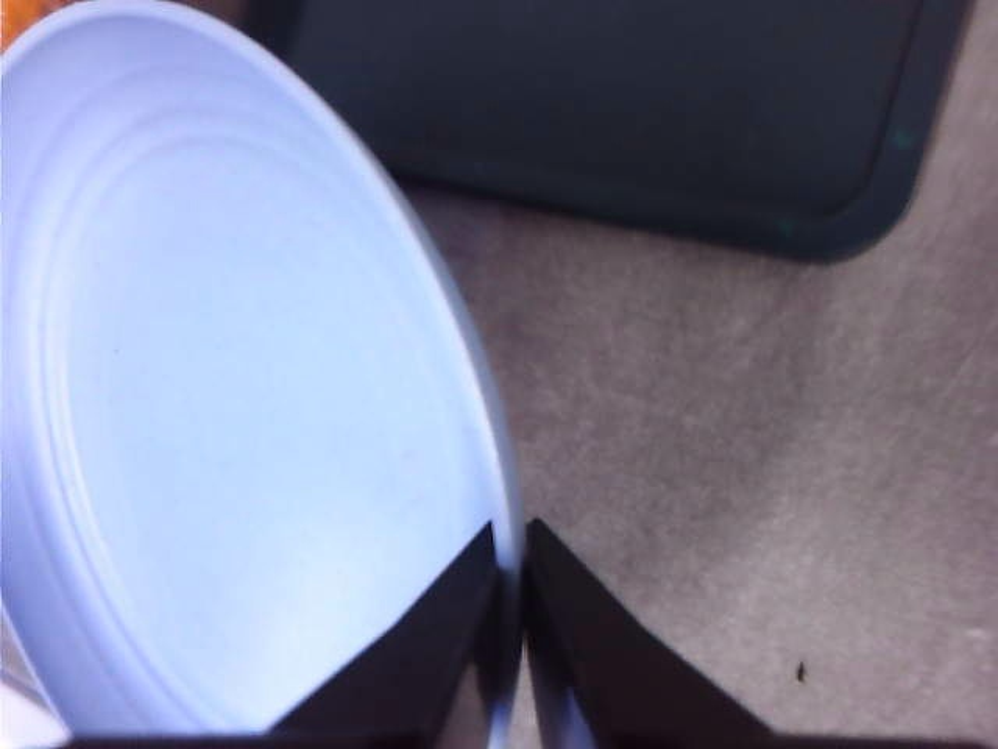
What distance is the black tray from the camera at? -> 22.7 centimetres
